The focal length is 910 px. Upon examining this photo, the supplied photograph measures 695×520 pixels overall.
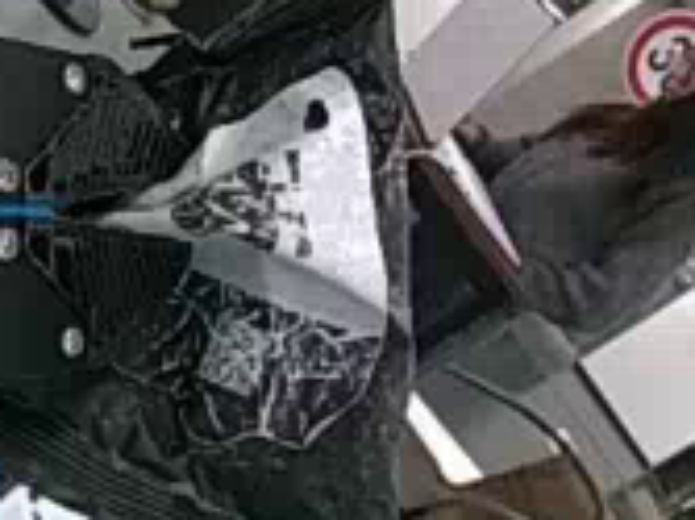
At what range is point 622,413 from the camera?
739.3 centimetres

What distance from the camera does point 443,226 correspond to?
133.3cm

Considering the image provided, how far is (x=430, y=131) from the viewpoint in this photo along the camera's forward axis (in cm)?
124.9

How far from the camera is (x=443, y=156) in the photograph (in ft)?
4.19

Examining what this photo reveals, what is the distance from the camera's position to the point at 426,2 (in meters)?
7.20

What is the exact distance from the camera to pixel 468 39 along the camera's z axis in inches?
52.69

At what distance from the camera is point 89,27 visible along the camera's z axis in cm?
340.5

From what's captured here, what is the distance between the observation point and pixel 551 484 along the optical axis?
2181mm
